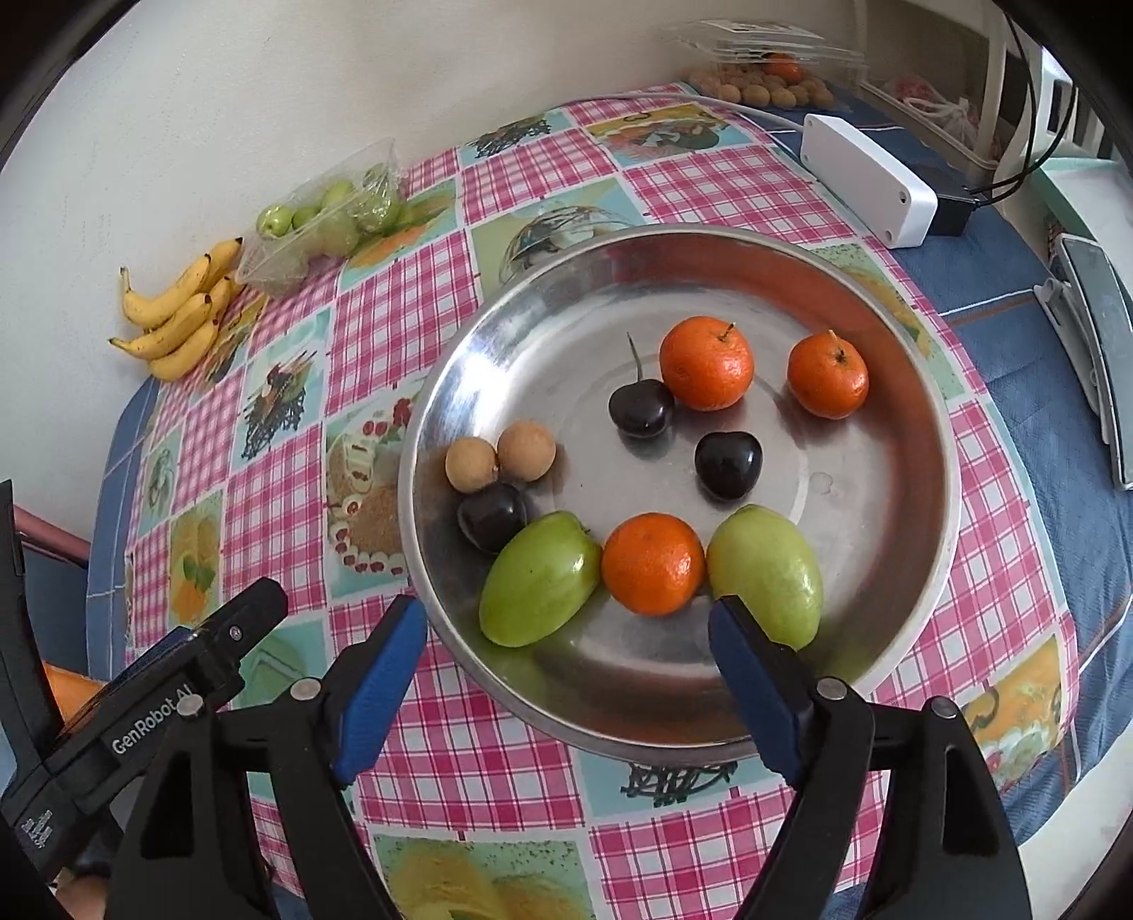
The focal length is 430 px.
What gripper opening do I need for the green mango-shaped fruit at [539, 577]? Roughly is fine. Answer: around 4 centimeters
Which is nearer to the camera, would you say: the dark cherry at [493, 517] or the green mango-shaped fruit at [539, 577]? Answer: the green mango-shaped fruit
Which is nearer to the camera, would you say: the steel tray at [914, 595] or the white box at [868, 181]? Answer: the steel tray
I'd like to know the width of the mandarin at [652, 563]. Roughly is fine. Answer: around 4 centimeters
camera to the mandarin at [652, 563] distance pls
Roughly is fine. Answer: around 14 centimeters
